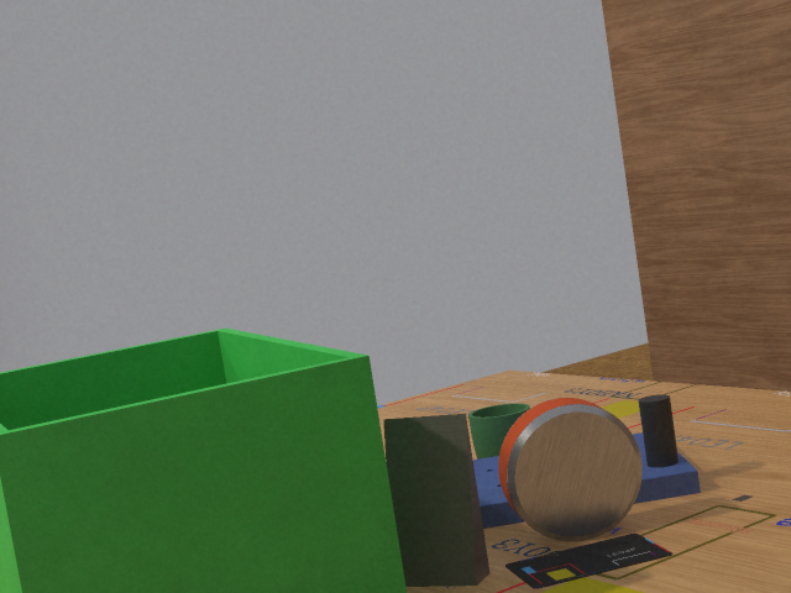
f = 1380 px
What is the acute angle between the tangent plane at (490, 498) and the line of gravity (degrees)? 89
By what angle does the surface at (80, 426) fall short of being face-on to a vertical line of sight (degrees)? 90
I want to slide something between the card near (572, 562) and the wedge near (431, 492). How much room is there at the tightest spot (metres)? 0.01
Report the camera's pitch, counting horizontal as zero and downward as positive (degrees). 6
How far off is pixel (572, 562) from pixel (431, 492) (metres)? 0.09
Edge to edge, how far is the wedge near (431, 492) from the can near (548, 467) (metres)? 0.03
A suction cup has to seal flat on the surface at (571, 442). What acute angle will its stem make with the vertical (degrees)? 90
